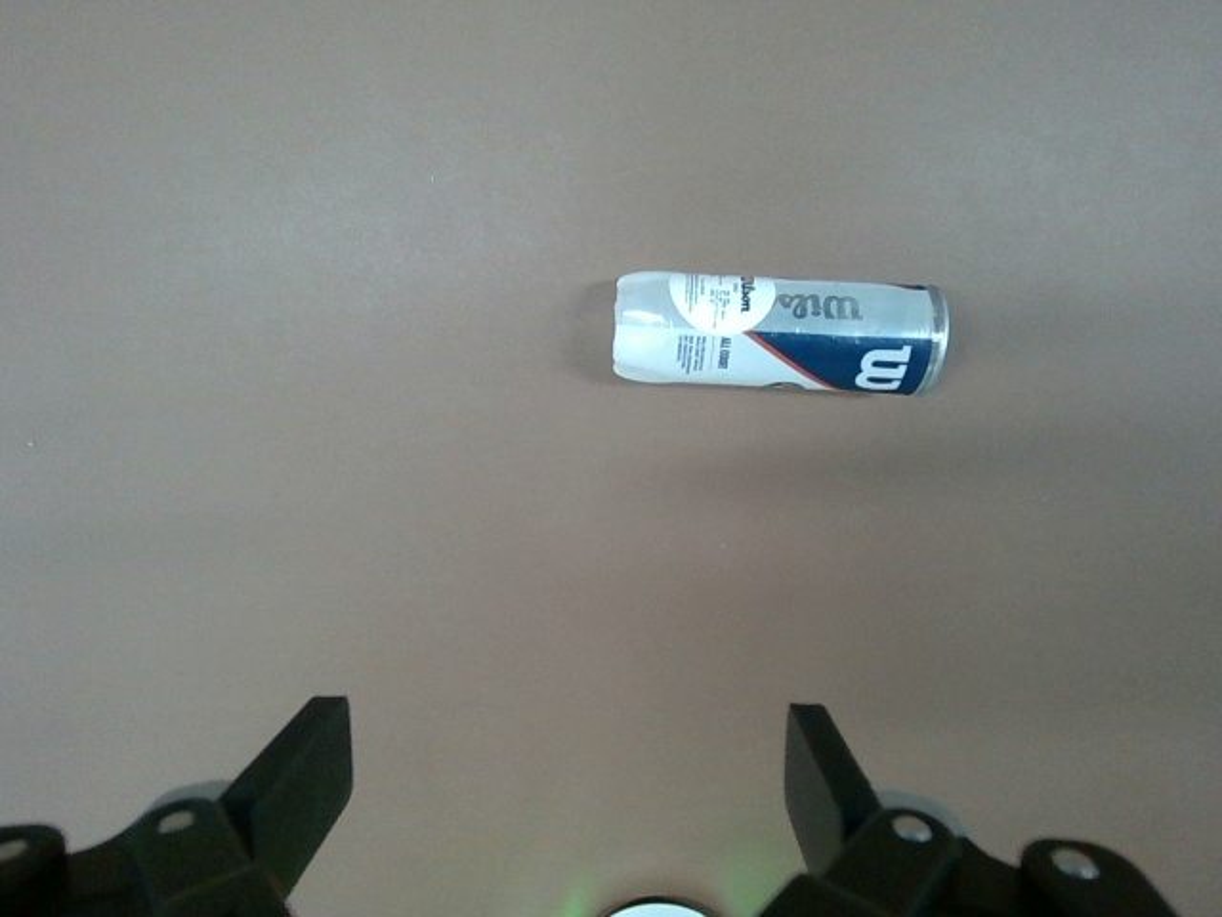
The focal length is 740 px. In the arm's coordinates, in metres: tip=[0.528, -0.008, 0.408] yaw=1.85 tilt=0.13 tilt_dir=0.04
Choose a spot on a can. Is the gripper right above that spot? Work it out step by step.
Can: pixel (697, 329)
Going straight down, the gripper lands at: (620, 433)
Offset right in the image ≈ 0.053 m
Offset up in the image ≈ 0.080 m
Image right, in the arm's axes = (cos(yaw), sin(yaw)) = (cos(1.85), sin(1.85)) = (-0.276, 0.961)
Image up, in the arm's axes = (-sin(yaw), cos(yaw)) = (-0.961, -0.276)
Move = offset right × image right + offset up × image up = 0.053 × (-0.276, 0.961) + 0.080 × (-0.961, -0.276) = (-0.092, 0.029) m
Goal = tip + move = (0.528, -0.008) + (-0.092, 0.029) = (0.436, 0.021) m
Length of the move = √((-0.092)² + 0.029²) = 0.096 m
Lined up (within 0.02 m)? 0.096 ≥ 0.02, so no
